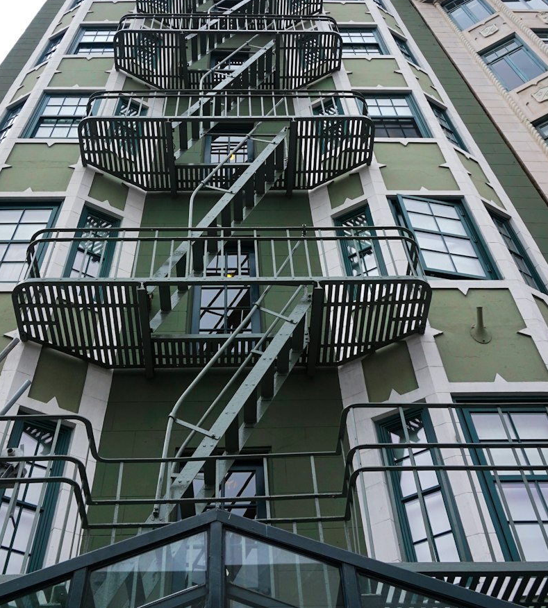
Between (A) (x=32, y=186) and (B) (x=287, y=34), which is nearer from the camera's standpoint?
(A) (x=32, y=186)

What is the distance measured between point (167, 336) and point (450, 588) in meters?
6.26

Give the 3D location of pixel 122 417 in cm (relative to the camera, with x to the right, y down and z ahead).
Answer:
(-213, 160, 1065)

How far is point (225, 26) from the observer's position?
2073cm

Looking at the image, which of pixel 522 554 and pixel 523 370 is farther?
pixel 523 370

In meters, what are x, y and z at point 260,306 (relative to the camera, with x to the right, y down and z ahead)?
(-0.20, 0.03, 10.86)

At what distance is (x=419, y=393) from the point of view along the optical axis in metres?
10.6

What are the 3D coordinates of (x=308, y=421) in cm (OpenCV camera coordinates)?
(48, 165, 1067)

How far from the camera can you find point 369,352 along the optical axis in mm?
11323

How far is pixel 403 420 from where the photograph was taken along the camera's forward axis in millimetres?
7837

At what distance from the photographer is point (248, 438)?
10173 mm

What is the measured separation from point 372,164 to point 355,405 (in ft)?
25.7

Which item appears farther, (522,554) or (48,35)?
(48,35)

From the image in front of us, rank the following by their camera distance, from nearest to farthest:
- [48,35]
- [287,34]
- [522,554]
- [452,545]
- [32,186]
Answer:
1. [522,554]
2. [452,545]
3. [32,186]
4. [287,34]
5. [48,35]

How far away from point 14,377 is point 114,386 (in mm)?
1444

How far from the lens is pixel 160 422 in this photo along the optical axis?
34.8 ft

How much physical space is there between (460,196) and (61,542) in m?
10.1

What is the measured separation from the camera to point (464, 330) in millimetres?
11472

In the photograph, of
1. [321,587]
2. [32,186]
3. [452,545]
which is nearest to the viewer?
[321,587]

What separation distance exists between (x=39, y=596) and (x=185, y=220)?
9548 mm

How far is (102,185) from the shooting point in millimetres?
14695

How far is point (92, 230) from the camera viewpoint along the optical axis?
11680 millimetres

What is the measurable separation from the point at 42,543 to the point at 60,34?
1726 centimetres
